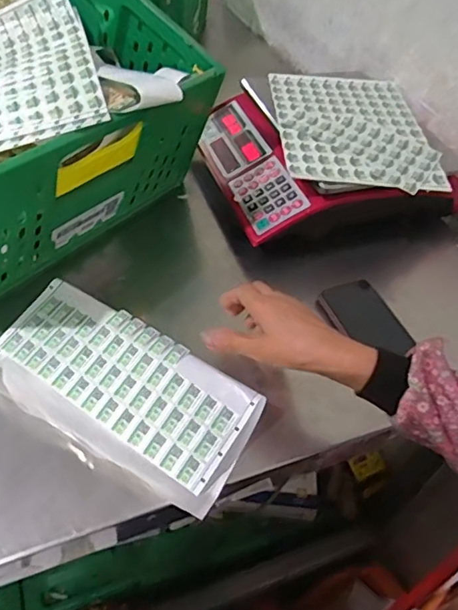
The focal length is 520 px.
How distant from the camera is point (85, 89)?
0.551 m

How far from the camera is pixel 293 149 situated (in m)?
0.682

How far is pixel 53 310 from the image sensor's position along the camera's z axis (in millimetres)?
585

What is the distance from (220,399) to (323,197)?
0.293 meters

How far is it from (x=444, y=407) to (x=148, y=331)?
0.297 m

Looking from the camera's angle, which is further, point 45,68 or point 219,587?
point 219,587

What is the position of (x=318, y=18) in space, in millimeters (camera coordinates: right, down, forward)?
(174, -560, 1001)

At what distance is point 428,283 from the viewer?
2.401ft

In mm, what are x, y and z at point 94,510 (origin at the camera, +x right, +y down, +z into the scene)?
(-121, 184, 479)

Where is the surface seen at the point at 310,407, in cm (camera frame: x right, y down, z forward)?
(8.9, 11.2, 58.3)

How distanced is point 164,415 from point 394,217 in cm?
43.0

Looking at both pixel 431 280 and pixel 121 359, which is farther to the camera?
pixel 431 280

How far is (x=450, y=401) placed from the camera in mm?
424

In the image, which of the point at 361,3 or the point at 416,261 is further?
the point at 361,3

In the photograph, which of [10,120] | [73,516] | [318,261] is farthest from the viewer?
[318,261]

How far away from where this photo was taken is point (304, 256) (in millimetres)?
699

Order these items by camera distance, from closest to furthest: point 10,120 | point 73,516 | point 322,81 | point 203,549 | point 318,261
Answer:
point 73,516
point 10,120
point 318,261
point 322,81
point 203,549

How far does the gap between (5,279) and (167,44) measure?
36.1 cm

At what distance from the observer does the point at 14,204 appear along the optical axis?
514 millimetres

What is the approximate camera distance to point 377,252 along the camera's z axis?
73.5 cm

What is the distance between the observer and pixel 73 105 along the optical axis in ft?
1.767

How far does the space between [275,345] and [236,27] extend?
3.630 ft

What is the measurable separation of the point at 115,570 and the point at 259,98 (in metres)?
0.842
